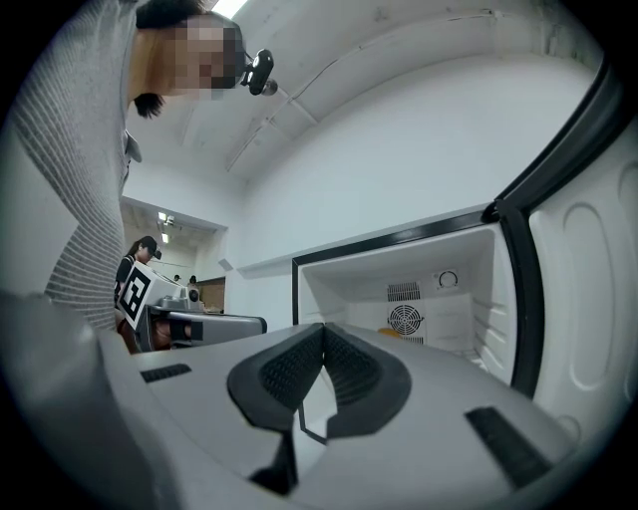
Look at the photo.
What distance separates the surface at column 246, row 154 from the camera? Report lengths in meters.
2.263 meters
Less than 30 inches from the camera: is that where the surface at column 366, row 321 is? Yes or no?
Yes
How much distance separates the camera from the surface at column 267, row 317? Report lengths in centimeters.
156.9 centimeters
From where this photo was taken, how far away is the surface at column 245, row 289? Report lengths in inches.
79.0 inches
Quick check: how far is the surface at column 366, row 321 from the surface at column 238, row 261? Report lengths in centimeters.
230.2 centimeters
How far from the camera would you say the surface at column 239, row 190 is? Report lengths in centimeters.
267.3 centimeters
